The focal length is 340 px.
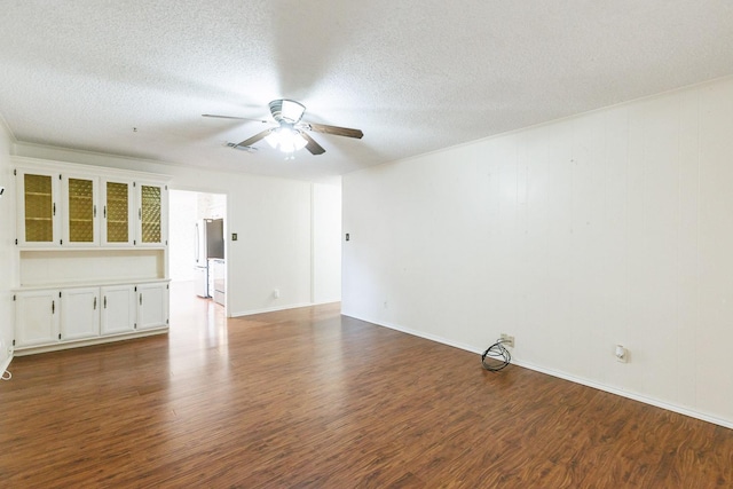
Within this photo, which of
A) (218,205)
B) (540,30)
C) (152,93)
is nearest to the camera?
(540,30)

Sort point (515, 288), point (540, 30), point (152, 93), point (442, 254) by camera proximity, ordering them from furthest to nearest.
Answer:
point (442, 254)
point (515, 288)
point (152, 93)
point (540, 30)

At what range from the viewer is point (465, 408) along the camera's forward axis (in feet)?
8.91

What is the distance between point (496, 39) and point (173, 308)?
6.76 metres

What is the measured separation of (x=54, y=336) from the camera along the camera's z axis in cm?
397

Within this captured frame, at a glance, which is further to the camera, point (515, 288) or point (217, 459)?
point (515, 288)

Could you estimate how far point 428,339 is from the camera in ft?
15.0

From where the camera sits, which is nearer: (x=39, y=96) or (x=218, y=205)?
(x=39, y=96)

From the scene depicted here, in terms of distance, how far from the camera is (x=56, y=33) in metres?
1.91

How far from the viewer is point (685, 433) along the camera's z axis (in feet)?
7.80

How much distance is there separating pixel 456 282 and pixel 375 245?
1.60 m

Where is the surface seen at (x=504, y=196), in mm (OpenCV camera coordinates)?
(1530, -533, 3795)

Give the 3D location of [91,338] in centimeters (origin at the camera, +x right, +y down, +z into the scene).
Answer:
(-340, 116, 422)

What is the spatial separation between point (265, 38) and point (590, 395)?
3.66 meters

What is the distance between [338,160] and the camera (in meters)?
4.93

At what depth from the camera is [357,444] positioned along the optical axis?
224 centimetres

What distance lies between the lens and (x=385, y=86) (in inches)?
101

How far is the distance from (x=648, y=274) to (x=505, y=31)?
2.30m

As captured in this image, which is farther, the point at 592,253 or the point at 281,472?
the point at 592,253

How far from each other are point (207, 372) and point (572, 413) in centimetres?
325

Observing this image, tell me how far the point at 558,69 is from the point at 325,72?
5.19 ft

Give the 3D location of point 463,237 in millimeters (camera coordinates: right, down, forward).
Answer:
(1184, -84, 4188)

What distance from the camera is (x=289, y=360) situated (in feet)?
12.3
